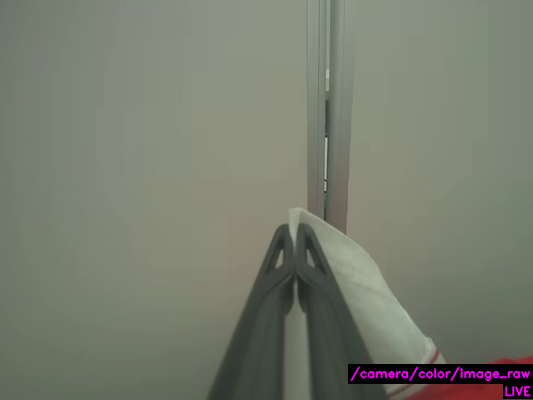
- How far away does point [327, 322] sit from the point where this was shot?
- 0.064 m
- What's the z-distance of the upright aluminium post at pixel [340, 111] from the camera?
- 0.436 m
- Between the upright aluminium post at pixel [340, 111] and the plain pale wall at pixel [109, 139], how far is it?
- 0.340 m
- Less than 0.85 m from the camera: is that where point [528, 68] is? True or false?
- true
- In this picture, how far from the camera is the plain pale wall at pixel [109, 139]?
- 0.398 m
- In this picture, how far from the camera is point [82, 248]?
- 0.421 m
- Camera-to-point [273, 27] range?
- 0.396 m
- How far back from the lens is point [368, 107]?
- 0.438 m
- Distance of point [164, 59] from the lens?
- 0.387 m
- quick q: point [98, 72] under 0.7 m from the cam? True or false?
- true
